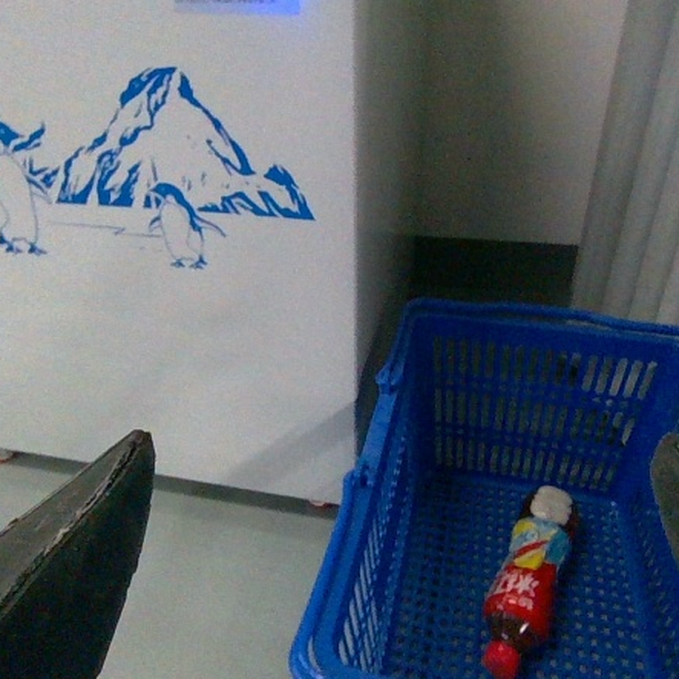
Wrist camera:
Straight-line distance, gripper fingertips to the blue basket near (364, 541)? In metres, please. 0.366 metres
